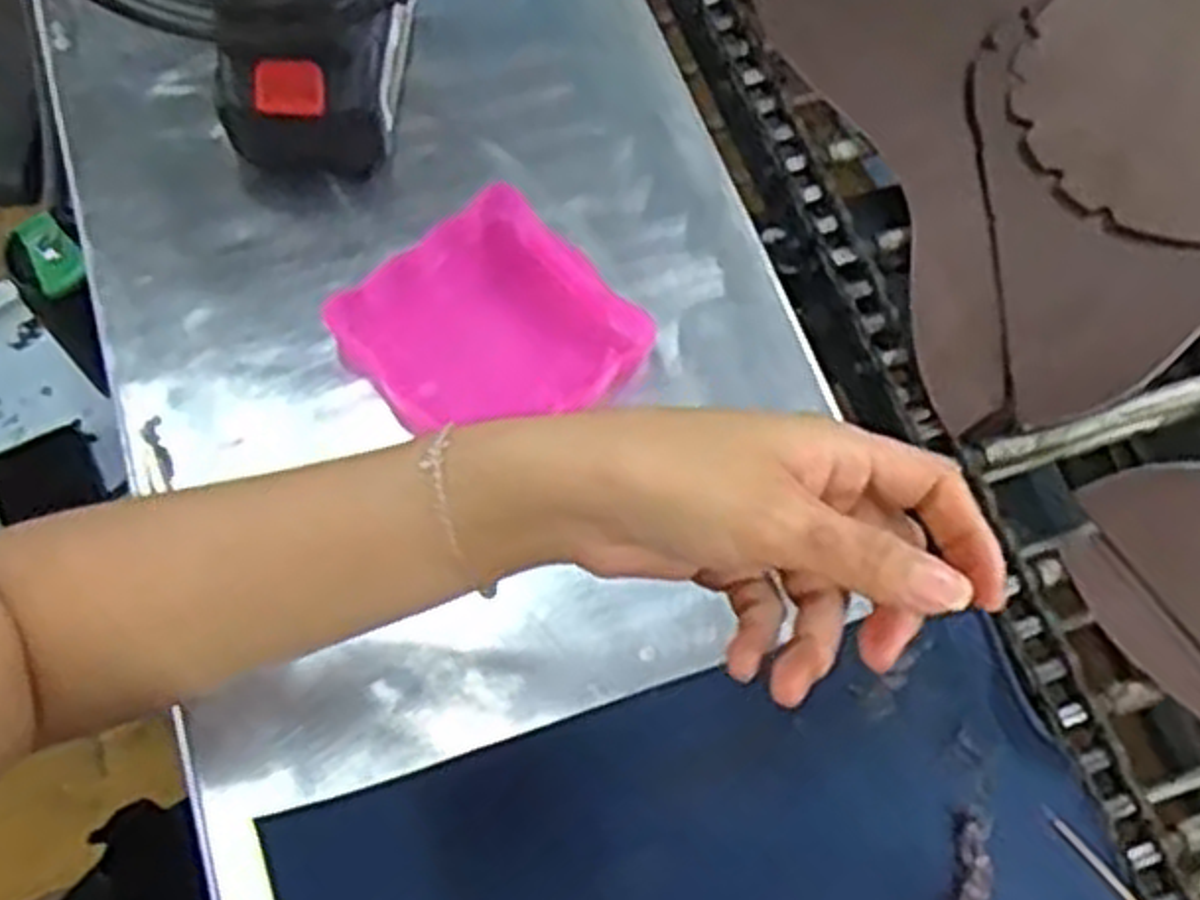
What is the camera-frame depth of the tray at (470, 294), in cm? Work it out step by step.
Opposite edges: (387, 406), (590, 261)
True size across the view ≈ 10.9 cm
Apparent size = √((590 - 387)² + (406 - 261)²) = 249 px
Focal length ≈ 1250 px
Depth = focal length × true size / apparent size = 1250 × 10.9 / 249 = 54.7 cm
